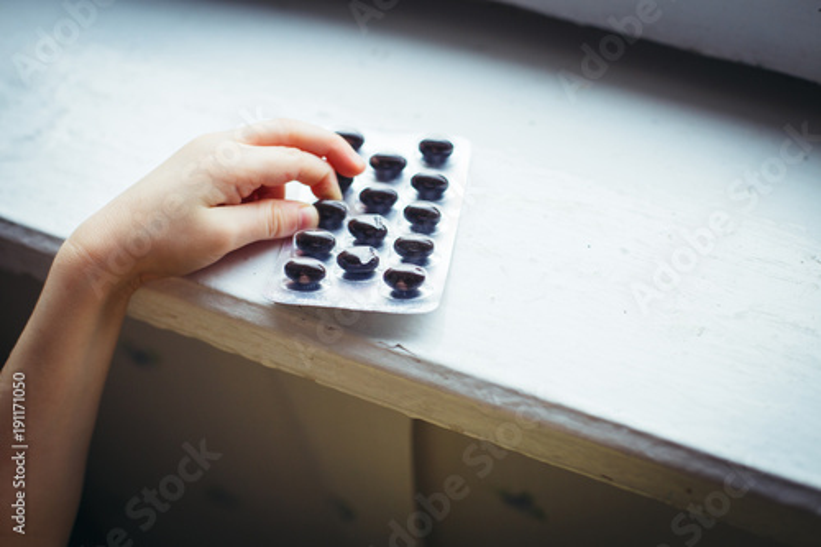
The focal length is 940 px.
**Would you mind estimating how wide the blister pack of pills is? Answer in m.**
0.060 metres.

